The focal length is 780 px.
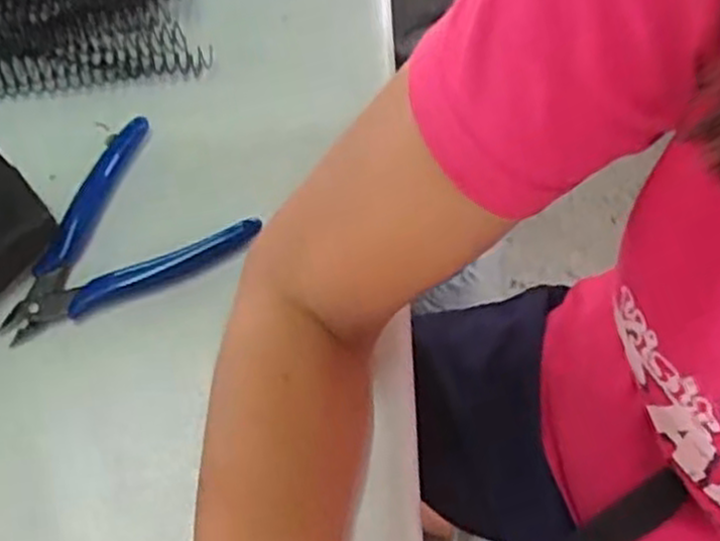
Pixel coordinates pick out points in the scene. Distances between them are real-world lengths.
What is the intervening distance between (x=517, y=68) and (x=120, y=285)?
224 millimetres

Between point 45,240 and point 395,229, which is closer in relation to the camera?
point 395,229

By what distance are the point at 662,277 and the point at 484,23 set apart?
0.116 m

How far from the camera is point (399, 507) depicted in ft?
1.124

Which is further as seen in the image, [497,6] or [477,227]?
[477,227]

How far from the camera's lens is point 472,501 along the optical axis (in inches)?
23.51

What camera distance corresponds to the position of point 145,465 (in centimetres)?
34.6

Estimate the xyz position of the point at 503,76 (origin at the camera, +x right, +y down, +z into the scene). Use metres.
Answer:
(0.042, -0.057, 0.229)

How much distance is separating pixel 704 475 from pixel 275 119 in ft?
0.895

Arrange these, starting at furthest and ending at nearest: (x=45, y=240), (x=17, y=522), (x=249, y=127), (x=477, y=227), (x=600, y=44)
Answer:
(x=249, y=127)
(x=45, y=240)
(x=17, y=522)
(x=477, y=227)
(x=600, y=44)

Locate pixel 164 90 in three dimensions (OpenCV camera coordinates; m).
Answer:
(-0.103, -0.095, 0.417)

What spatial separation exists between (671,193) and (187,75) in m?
0.269

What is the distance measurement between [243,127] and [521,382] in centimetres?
29.4

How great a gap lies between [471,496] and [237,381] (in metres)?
0.352

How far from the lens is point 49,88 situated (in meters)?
0.418

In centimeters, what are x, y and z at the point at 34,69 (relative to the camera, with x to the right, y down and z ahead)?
(-17.1, -10.6, 41.6)

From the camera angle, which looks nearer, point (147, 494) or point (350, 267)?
point (350, 267)

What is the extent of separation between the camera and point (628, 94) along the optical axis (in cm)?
21.5

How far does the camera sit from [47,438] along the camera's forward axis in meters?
0.350

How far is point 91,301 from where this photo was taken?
368mm

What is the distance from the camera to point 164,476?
0.343m

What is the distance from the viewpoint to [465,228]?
0.272 meters

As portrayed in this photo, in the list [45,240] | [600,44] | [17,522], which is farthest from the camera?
[45,240]
